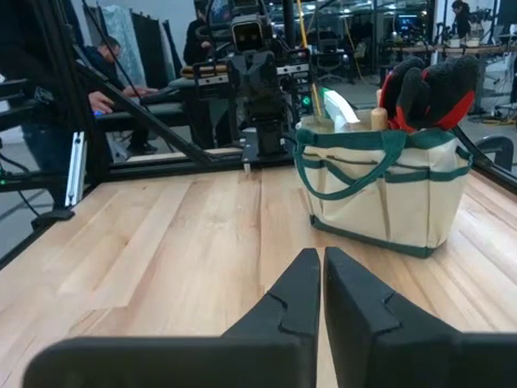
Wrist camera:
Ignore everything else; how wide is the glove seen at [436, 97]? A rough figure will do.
A gripper closing on the glove seen at [436, 97] needs an opening of about 7 cm.
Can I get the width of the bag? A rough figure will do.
Edge to edge, the bag spans 19 cm.
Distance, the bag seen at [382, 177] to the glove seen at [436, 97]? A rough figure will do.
As the crow flies, the bag seen at [382, 177] to the glove seen at [436, 97] is 9 cm.
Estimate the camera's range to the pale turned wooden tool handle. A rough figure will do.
In this image, the depth of the pale turned wooden tool handle is roughly 37 cm.
